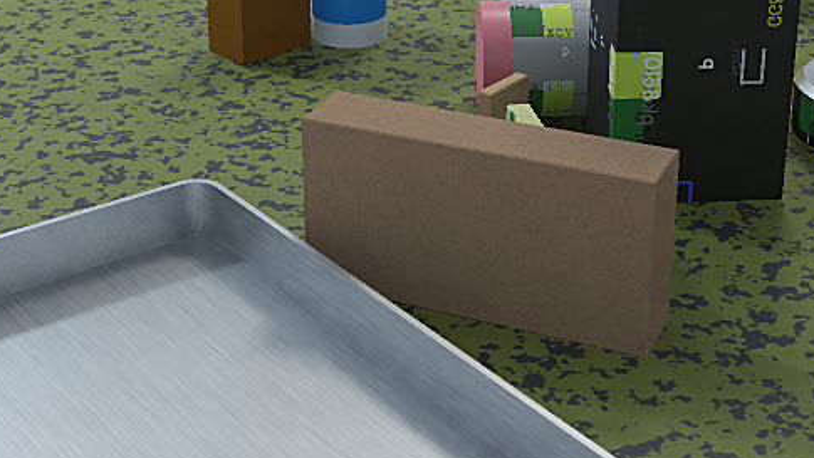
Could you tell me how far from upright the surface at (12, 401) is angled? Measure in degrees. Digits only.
90
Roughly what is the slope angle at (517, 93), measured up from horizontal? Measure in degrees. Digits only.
89
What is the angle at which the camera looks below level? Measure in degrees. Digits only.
27
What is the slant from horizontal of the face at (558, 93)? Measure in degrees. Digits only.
75
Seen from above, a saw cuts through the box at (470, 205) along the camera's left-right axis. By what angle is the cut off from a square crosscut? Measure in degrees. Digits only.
66
